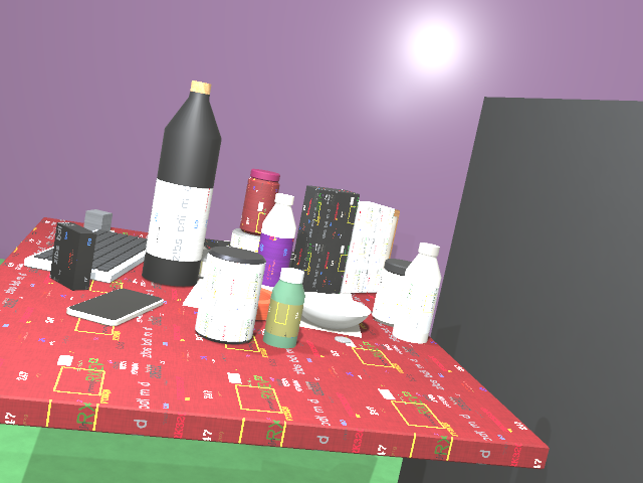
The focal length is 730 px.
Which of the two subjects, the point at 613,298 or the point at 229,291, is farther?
the point at 613,298

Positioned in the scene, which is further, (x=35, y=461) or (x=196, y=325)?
(x=35, y=461)

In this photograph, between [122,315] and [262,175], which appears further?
[262,175]

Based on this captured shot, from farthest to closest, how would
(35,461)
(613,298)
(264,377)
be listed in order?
(35,461) > (613,298) > (264,377)

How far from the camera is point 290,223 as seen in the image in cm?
117.7

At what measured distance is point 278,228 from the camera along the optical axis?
3.828ft

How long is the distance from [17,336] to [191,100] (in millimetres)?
461

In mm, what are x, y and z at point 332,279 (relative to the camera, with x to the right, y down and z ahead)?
(18, 65, 1271)

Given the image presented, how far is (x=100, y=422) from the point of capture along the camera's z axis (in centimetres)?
68.0

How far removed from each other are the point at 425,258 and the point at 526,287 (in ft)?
1.10

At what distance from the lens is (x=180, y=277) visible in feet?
3.71

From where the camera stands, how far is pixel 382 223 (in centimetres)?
132.6

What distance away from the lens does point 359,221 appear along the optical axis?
1284 mm

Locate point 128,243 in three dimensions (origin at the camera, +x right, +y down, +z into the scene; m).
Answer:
(-0.345, 0.003, 1.309)

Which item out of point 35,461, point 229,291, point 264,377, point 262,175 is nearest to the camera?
point 264,377

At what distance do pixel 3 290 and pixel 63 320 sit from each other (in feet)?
0.42

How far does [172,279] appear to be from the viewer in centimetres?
112.8

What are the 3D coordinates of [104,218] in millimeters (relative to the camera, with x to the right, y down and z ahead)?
(-418, -44, 1418)

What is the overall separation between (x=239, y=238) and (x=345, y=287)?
0.755 ft

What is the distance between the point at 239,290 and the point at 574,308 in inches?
22.67

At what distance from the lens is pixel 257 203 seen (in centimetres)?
137.8

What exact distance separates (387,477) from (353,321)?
5.703 ft

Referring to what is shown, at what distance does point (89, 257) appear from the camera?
1018 mm
